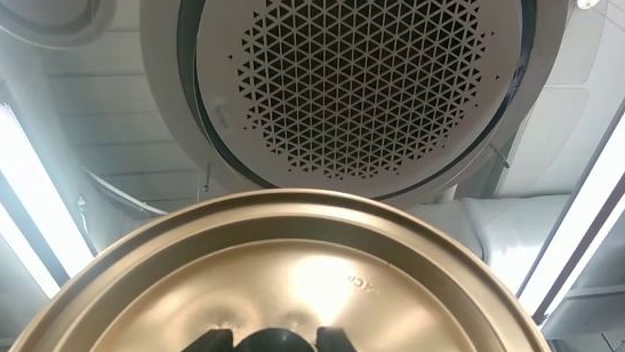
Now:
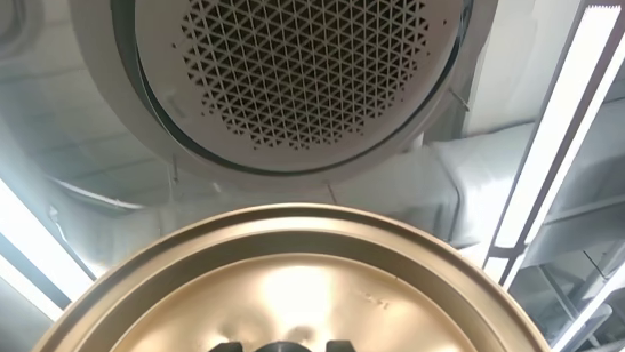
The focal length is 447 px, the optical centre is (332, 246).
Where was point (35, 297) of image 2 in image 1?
[45, 282]
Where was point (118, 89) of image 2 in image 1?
[169, 90]
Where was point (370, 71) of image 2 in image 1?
[416, 113]
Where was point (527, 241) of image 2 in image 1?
[547, 312]
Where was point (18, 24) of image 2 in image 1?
[90, 16]
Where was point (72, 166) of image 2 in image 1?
[108, 162]
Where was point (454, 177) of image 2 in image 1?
[480, 235]
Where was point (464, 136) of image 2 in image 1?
[496, 197]
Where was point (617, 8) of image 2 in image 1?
out of view
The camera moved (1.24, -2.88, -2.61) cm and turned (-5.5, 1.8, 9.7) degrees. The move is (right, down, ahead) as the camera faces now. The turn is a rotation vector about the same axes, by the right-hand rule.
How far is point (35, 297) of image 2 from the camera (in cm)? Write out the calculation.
Same point in image 1: (45, 282)
Lens distortion: small
Without the rotation = (45, 282) rotated by (5.5, -1.8, -9.7) degrees = (34, 289)
Shift in y = 289 - 297 = -8 px, too small to triangulate
Depth by eye ≈ 155.2 cm
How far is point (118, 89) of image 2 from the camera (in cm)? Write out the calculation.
Same point in image 1: (169, 90)
Lens distortion: small
Without the rotation = (169, 90) rotated by (5.5, -1.8, -9.7) degrees = (118, 71)
Shift in y = 71 - 89 = -18 px
Pixels from centre = 71 - 246 = -175 px
Depth = (focal length · move down - pixels from centre · move ahead) / shift = (447 · (-2.88) - (-175) · (-2.61)) / (-18) = (-1287.36 - 456.75) / (-18) = -1744.11 / (-18) = 96.9 cm
